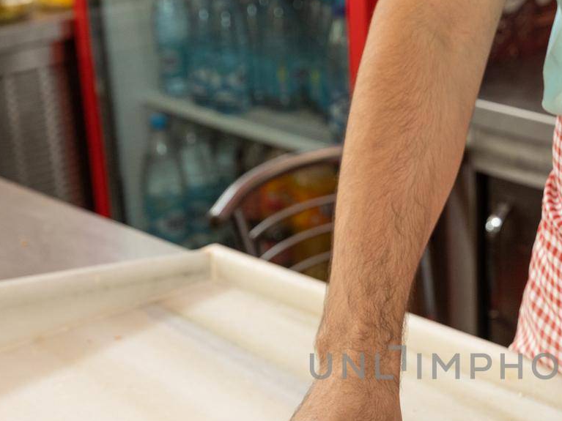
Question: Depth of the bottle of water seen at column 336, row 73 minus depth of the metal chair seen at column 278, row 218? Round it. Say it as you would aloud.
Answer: two feet

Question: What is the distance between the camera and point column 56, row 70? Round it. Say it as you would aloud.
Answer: nine feet

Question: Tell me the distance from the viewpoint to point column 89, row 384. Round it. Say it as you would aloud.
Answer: five feet

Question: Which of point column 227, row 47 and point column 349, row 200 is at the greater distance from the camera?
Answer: point column 227, row 47

